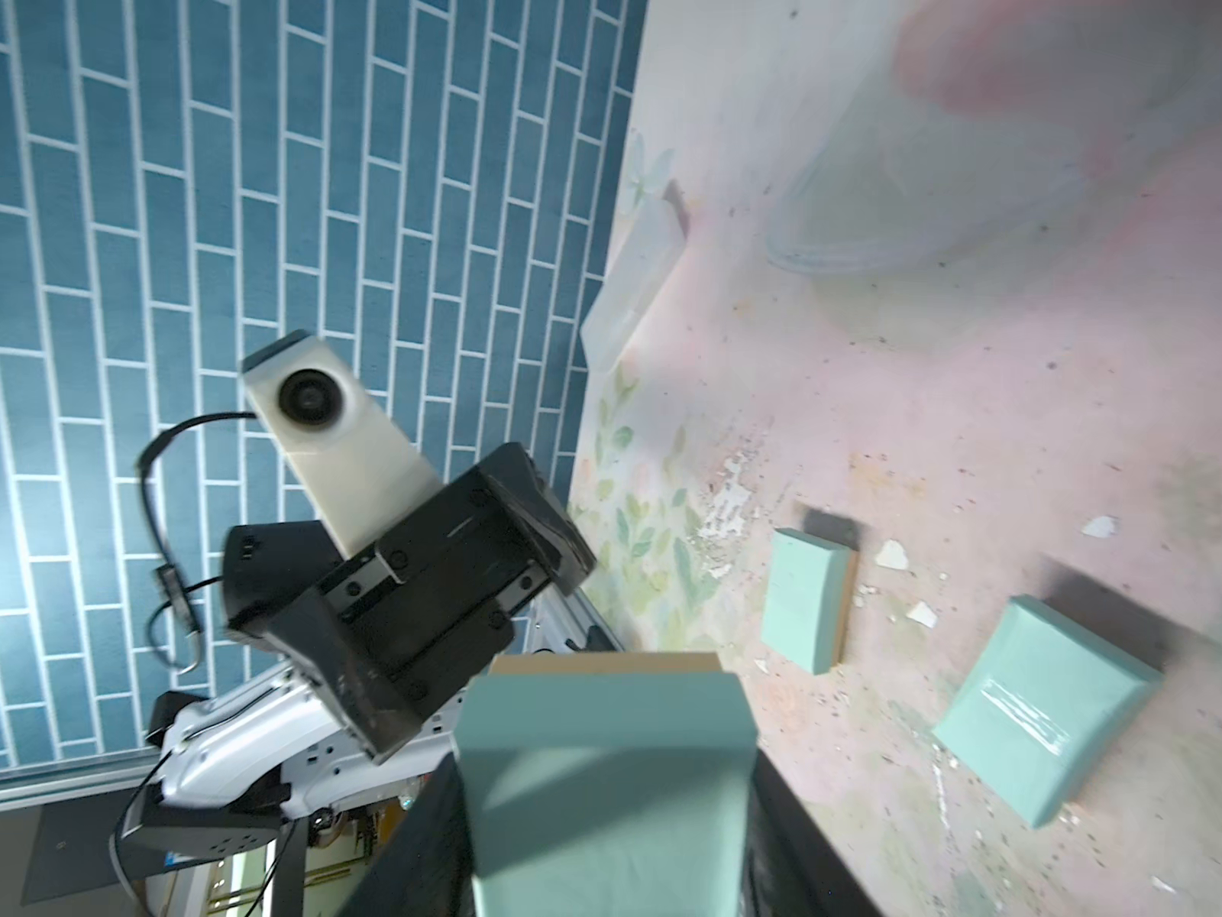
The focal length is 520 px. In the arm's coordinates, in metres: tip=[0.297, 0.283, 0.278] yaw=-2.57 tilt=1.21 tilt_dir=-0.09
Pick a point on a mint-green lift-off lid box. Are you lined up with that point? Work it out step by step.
Mint-green lift-off lid box: pixel (1055, 689)
Where the gripper would land if lowered vertically: (1190, 659)
Gap right in the image ≈ -0.034 m
Gap up in the image ≈ -0.015 m
Image right, in the arm's axes = (cos(yaw), sin(yaw)) = (cos(-2.57), sin(-2.57)) = (-0.841, -0.541)
Image up, in the arm's axes = (-sin(yaw), cos(yaw)) = (0.541, -0.841)
Move = gap right × image right + gap up × image up = -0.034 × (-0.841, -0.541) + (-0.015) × (0.541, -0.841) = (0.020, 0.031) m
Target = tip + move = (0.297, 0.283) + (0.020, 0.031) = (0.317, 0.314) m
Distance to move = √(0.020² + 0.031²) = 0.037 m
Lined up (within 0.02 m)? 0.037 ≥ 0.02, so no
